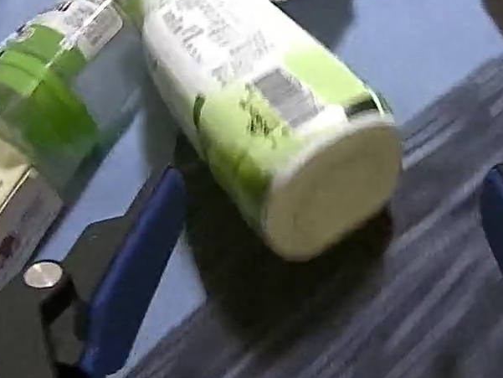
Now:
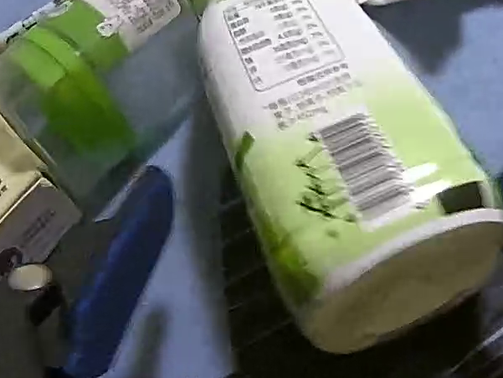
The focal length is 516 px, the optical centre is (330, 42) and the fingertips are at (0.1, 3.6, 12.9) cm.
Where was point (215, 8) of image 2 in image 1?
[154, 16]
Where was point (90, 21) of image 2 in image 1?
[53, 39]
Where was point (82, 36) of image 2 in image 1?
[49, 52]
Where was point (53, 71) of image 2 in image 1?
[29, 83]
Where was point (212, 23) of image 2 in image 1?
[153, 27]
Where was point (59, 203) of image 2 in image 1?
[44, 191]
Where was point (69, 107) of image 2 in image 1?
[45, 111]
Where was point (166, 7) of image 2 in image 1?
[111, 22]
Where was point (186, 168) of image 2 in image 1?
[144, 147]
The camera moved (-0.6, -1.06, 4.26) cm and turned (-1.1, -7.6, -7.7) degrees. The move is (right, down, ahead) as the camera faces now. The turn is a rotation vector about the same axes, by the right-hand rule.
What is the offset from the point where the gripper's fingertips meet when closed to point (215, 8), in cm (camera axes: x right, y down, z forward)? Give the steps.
In image 1: (154, 16)
Lens distortion: too large to triangulate
Depth ≈ 14.8 cm
Right of the camera = (x − centre x) × depth ÷ focal length = (215 − 330) × 14.8 ÷ 516 = -3.3 cm
Down from the camera = (y − centre y) × depth ÷ focal length = (8 − 42) × 14.8 ÷ 516 = -1.0 cm
Offset = (right, down, depth) − fingertips = (-3.3, -1.0, 14.8) − (0.1, 3.6, 12.9) = (-3.4, -4.6, 1.9) cm
Between the fingers? no
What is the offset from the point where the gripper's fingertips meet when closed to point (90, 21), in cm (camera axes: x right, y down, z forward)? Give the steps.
In image 1: (53, 39)
Lens distortion: too large to triangulate
Depth ≈ 14.9 cm
Right of the camera ≈ -7.5 cm
Down from the camera ≈ -0.7 cm
Offset = (right, down, depth) − fingertips = (-7.5, -0.7, 14.9) − (0.1, 3.6, 12.9) = (-7.6, -4.3, 2.0) cm
Between the fingers? no
